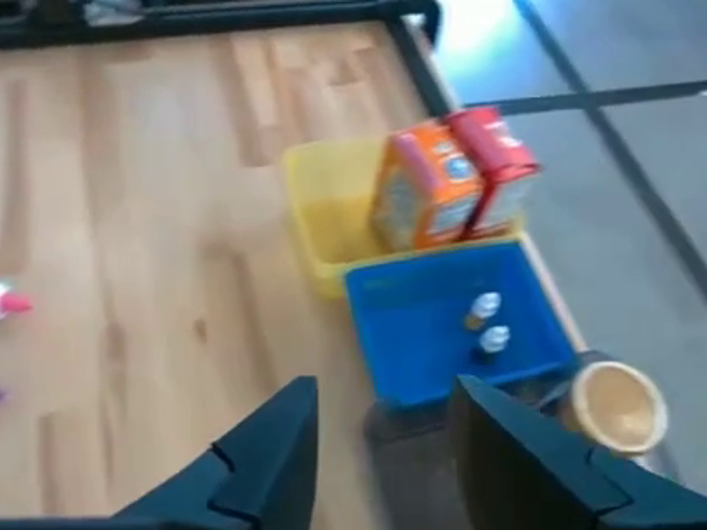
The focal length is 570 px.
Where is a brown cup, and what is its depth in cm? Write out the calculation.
Position in the image: (612, 404)
Edges: (571, 380), (665, 434)
Size in the image = √((665 − 571)² + (434 − 380)²) = 108 px
Physical size ≈ 6.2 cm
Distance = focal length × physical size / size in the image = 570 × 6.2 / 108 = 32.7 cm
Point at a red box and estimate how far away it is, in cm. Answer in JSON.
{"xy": [492, 146], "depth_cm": 42.3}
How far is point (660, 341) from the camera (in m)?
1.544
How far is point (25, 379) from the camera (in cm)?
42.7
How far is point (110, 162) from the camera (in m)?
0.534
